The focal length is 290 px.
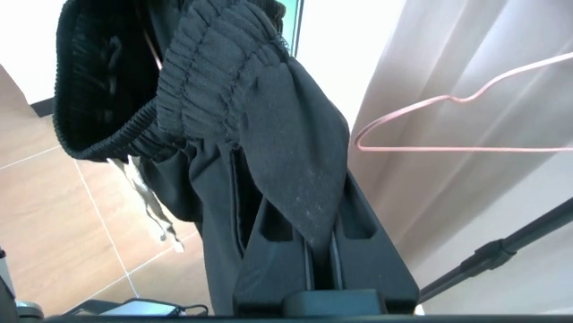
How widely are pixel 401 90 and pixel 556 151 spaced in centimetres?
33.0

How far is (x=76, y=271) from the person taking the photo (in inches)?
42.95

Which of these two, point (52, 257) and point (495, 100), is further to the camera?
point (52, 257)

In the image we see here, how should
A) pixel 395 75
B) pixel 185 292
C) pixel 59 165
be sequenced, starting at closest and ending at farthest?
1. pixel 395 75
2. pixel 185 292
3. pixel 59 165

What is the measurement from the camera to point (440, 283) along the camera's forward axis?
0.523 metres

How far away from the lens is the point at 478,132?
0.638 m

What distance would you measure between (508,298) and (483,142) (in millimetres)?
413

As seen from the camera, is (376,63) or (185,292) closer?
(376,63)

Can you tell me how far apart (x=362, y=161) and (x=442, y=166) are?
254 millimetres

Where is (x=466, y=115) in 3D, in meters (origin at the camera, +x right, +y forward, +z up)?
(0.386, 0.612, 0.104)

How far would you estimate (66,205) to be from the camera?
1250mm

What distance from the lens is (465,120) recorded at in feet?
2.047

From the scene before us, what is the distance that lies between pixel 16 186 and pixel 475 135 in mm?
1760

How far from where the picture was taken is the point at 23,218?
1193 millimetres

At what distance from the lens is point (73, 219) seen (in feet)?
3.990

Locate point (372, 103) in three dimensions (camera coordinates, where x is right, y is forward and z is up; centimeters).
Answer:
(23.2, 77.1, 16.1)

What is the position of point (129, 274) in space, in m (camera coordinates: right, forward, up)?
(-0.602, 1.108, -0.424)

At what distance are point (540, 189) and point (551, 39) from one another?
0.267 meters

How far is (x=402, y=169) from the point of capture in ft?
2.676

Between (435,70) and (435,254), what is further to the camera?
(435,254)

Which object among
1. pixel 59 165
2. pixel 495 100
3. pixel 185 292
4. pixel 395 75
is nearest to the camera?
pixel 495 100

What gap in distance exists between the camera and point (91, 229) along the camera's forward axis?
3.930 ft

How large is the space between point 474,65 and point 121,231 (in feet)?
4.355
